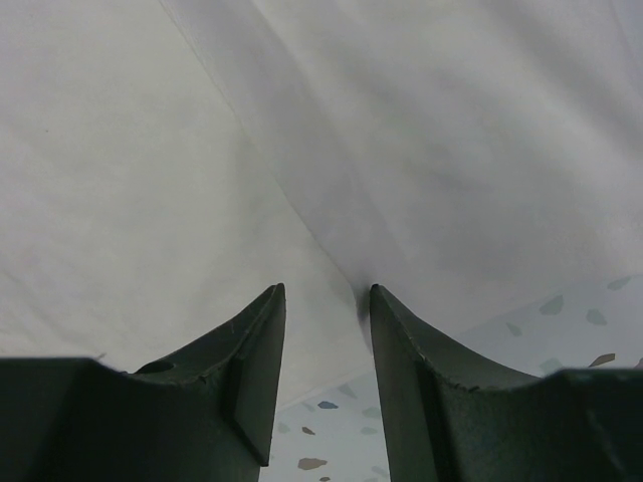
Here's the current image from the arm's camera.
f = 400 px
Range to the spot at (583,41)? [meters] About 0.123 meters
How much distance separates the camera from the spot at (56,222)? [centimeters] About 18.6 centimeters
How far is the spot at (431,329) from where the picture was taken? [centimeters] About 9.9 centimeters
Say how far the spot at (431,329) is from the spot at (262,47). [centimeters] About 10.9 centimeters
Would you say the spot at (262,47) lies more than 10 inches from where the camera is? No
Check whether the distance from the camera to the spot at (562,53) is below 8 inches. Yes
